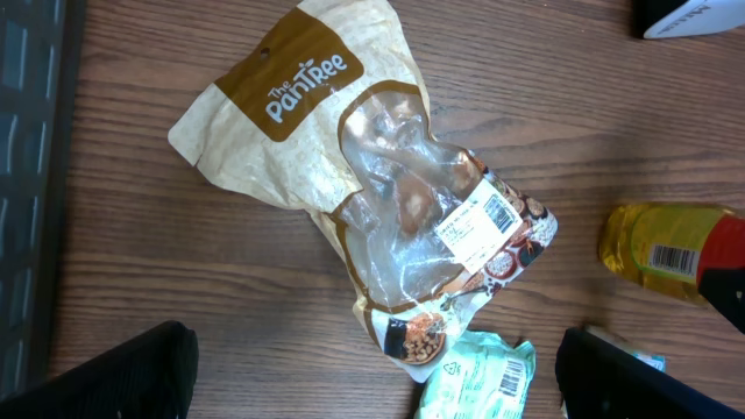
Determine the lateral and vertical displacement of the end effector required to align it with the mint-green pack in the gripper's frame. Give it in centimeters. Number only. Use signs: + is right and up.
(7.5, -14.5)
Estimate the left/right move needed to align the gripper with the snack bag at pixel (300,133). Give it in centimeters. Number only. Count right as positive.
-3.8
side-to-side offset of the barcode label at pixel (671,260) from fingertips
Give it in centimeters. Number only. Positive means right.
17.9
What is the projected distance from the fingertips to the mint-green pack along the approach direction? Give it in centimeters. Number only.
11.2
How much farther forward along the approach axis is the barcode label at pixel (671,260) than the fingertips? Give it in centimeters. Number only.
11.9
